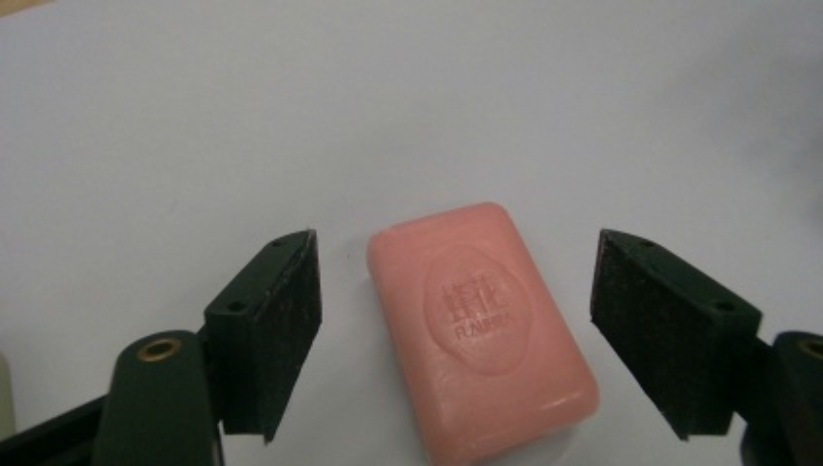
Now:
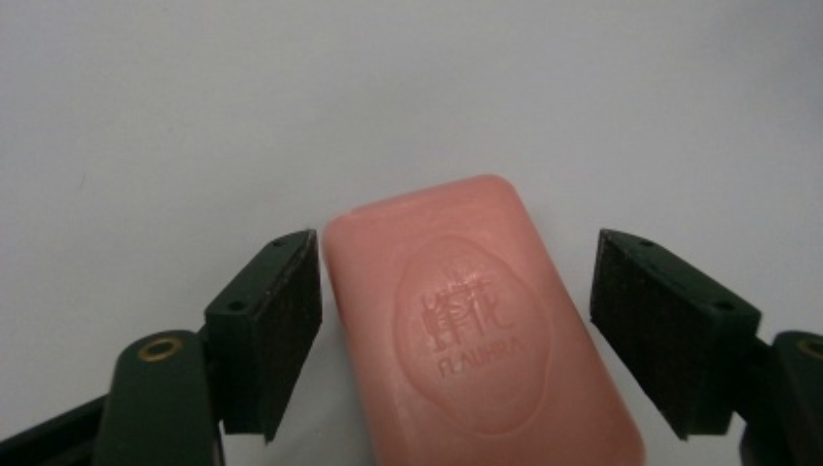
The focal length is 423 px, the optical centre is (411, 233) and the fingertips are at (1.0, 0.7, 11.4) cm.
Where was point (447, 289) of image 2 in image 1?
[460, 281]
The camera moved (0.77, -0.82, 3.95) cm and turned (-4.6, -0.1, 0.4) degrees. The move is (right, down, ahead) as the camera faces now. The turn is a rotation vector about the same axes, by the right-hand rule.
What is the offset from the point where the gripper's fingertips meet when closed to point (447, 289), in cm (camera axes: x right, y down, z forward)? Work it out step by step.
Same point in image 1: (460, 281)
Lens distortion: small
With the camera's turn undone = (460, 281) rotated by (4.6, 0.1, -0.4) degrees = (461, 247)
Shift in y = 247 - 289 = -42 px
Pixels from centre = 247 - 233 = 14 px
Depth = (focal length * move down - pixels from centre * move ahead) / shift = (423 * (-0.82) - 14 * 3.95) / (-42) = (-346.86 - 55.3) / (-42) = -402.16 / (-42) = 9.6 cm
Right of the camera = (x - centre x) * depth / focal length = (447 - 411) * 9.6 / 423 = 0.8 cm
Down from the camera = (y - centre y) * depth / focal length = (289 - 233) * 9.6 / 423 = 1.3 cm
Offset = (right, down, depth) - fingertips = (0.8, 1.3, 9.6) - (1.0, 0.7, 11.4) = (-0.2, 0.6, -1.8) cm
Would the fingertips close on that exact spot? yes
